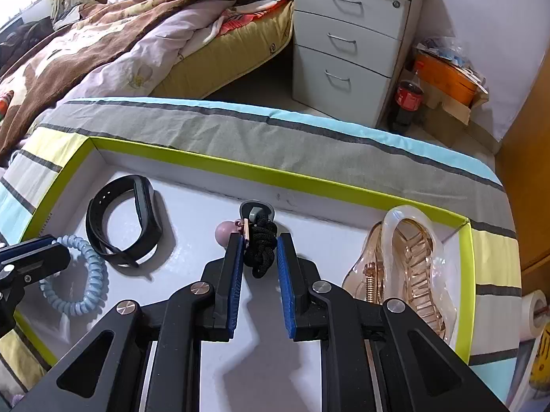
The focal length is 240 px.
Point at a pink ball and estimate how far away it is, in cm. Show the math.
Location: (225, 228)
Endpoints: (217, 242), (233, 221)
Span in the image = √((233 - 217)² + (242 - 221)²) = 26 px
Actual span ≈ 1.4 cm
Depth = focal length · actual span / span in the image = 240 · 1.4 / 26 = 12.9 cm
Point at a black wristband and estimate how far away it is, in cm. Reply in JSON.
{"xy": [148, 238], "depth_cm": 12.7}
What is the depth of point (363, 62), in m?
0.677
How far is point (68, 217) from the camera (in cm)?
14.9
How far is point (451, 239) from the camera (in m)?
0.114
